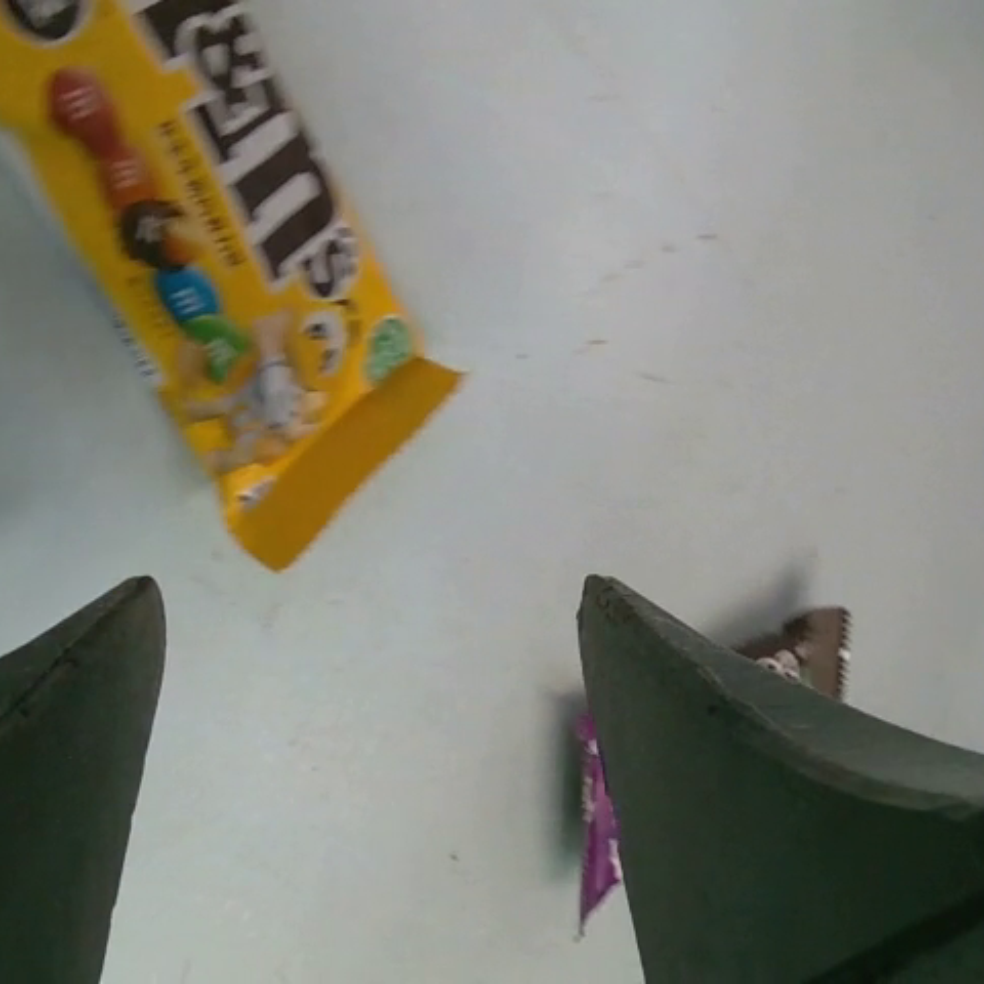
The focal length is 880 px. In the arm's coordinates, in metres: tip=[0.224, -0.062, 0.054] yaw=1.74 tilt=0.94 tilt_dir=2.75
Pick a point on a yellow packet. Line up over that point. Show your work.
Yellow packet: at (130, 93)
Where the gripper would land: (283, 571)
Error right in the picture ≈ -0.031 m
Error up in the picture ≈ 0.082 m
Picture right, in the arm's axes = (cos(yaw), sin(yaw)) = (cos(1.74), sin(1.74)) = (-0.168, 0.986)
Picture up, in the arm's axes = (-sin(yaw), cos(yaw)) = (-0.986, -0.168)
Move = error right × picture right + error up × picture up = -0.031 × (-0.168, 0.986) + 0.082 × (-0.986, -0.168) = (-0.076, -0.044) m
Goal = tip + move = (0.224, -0.062) + (-0.076, -0.044) = (0.148, -0.106) m
Distance to move = √((-0.076)² + (-0.044)²) = 0.088 m
Lined up already (within 0.02 m)? 0.088 ≥ 0.02, so no
